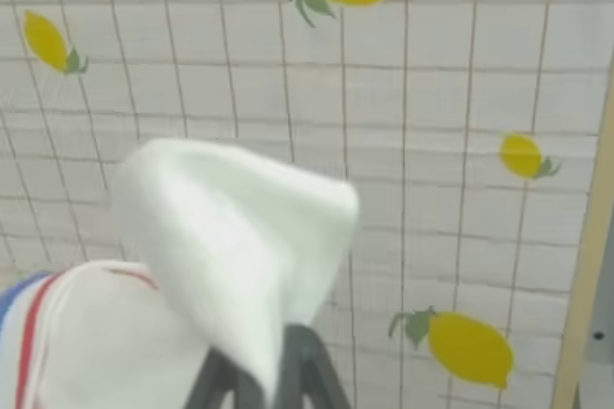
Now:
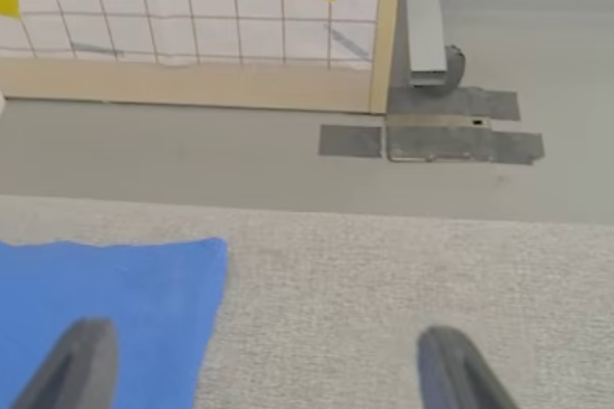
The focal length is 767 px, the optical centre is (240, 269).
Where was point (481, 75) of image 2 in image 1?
out of view
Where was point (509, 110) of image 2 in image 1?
out of view
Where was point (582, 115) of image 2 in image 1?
out of view
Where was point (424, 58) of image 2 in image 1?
out of view
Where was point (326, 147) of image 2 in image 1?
out of view
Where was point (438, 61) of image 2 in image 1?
out of view
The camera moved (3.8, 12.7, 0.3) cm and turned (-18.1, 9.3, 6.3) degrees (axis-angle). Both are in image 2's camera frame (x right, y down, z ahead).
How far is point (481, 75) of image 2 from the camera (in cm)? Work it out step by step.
Match in image 1: out of view, so can't triangulate
Depth ≈ 92.6 cm
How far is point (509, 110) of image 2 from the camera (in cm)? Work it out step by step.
Match in image 1: out of view, so can't triangulate
Depth ≈ 88.5 cm
